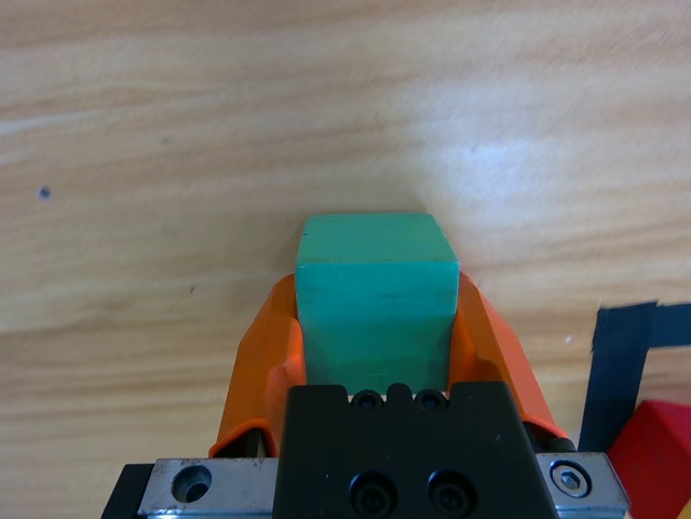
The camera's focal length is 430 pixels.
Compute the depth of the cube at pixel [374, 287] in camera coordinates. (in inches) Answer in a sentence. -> The range from the camera to the cube at pixel [374, 287] is 4.3 in.
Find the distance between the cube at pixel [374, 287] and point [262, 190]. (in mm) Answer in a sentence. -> The straight-line distance between the cube at pixel [374, 287] and point [262, 190] is 55 mm.
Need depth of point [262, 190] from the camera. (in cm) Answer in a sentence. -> Looking through the camera, point [262, 190] is about 14.0 cm away.
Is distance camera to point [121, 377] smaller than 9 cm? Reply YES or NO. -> NO
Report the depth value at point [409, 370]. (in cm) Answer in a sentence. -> Relative to the camera, point [409, 370] sits at a depth of 12.3 cm.
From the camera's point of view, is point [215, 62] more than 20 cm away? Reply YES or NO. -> NO
